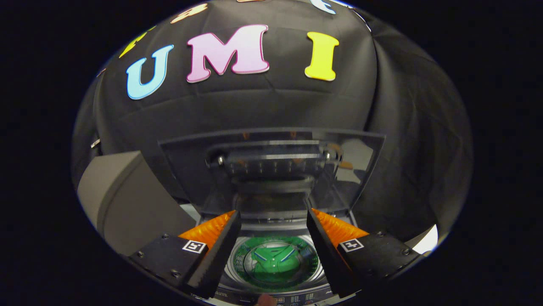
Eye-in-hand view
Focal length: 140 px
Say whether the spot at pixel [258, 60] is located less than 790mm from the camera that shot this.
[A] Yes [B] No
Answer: A
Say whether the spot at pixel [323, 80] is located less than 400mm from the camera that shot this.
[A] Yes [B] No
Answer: B
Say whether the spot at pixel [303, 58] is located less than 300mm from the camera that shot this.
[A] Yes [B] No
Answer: B
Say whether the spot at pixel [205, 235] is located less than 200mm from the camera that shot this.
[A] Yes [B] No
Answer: A
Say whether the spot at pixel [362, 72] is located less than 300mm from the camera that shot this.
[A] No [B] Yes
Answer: A
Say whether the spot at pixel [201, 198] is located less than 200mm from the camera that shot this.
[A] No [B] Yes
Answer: A
